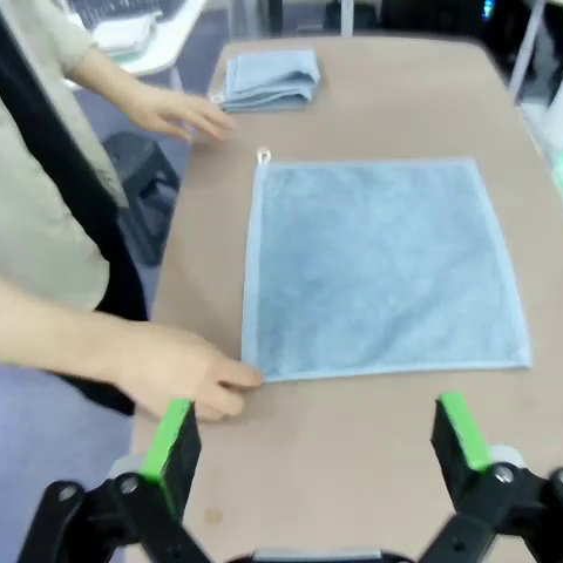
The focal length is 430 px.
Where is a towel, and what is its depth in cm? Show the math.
Location: (380, 269)
Opposite edges: (245, 271), (512, 269)
Apparent size = sqrt((512 - 245)^2 + (271 - 269)^2) = 267 px
Physical size ≈ 35.1 cm
Depth = focal length * physical size / apparent size = 430 * 35.1 / 267 = 56.5 cm
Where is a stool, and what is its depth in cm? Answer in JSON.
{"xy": [143, 167], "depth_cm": 131.1}
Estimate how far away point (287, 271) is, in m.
0.529
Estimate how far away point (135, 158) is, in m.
1.303
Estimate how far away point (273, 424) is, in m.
0.442
